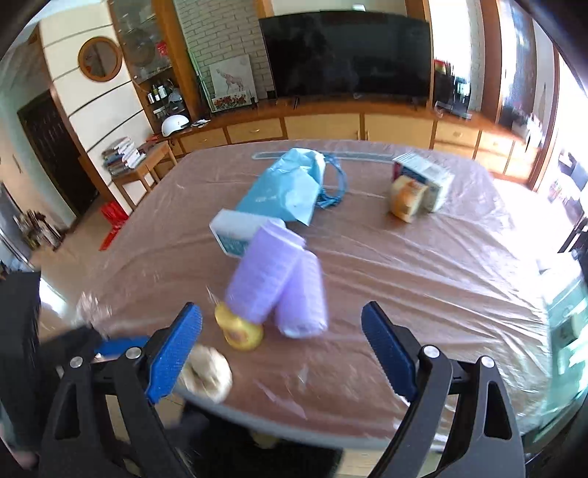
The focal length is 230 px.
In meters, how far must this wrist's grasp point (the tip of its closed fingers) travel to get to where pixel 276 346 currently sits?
0.079

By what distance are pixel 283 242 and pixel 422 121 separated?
1713 mm

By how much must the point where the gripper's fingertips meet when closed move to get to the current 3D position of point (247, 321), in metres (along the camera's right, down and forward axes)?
(-0.030, 0.024, 0.046)

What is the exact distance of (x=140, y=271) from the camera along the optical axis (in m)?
0.275

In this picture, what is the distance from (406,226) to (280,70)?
1650 millimetres

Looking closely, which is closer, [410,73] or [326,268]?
[326,268]

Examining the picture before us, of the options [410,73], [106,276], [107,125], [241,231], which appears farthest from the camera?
[107,125]

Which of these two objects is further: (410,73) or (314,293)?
(410,73)

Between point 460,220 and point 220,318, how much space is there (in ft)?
1.016

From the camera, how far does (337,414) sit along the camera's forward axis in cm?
14.1

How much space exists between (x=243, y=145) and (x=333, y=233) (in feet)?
1.065

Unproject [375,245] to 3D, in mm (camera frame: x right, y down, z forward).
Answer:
(102, -2, 237)

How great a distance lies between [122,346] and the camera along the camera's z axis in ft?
0.475

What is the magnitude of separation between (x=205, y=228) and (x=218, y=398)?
0.222 metres

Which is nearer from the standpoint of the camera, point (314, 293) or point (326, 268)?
point (314, 293)

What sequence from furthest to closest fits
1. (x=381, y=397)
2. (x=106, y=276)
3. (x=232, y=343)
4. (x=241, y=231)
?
(x=106, y=276) > (x=241, y=231) > (x=232, y=343) > (x=381, y=397)

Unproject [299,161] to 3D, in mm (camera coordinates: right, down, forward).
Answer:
(21, -112, 279)

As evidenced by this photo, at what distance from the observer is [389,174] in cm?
31.4

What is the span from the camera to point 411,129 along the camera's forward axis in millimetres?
1296

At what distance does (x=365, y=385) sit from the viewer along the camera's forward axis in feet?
0.497

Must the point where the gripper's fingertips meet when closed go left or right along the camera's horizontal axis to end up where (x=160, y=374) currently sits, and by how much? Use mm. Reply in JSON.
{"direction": "left", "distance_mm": 46}

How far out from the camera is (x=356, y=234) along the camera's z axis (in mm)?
251

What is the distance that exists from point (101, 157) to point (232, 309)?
1989mm

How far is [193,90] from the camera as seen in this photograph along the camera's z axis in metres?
1.576

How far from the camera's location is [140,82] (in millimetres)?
1413

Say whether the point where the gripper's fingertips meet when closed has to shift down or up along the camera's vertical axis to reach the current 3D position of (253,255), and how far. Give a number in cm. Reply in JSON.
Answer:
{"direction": "up", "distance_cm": 3.0}

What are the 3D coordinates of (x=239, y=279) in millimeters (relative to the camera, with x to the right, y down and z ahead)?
(-34, 25, 172)
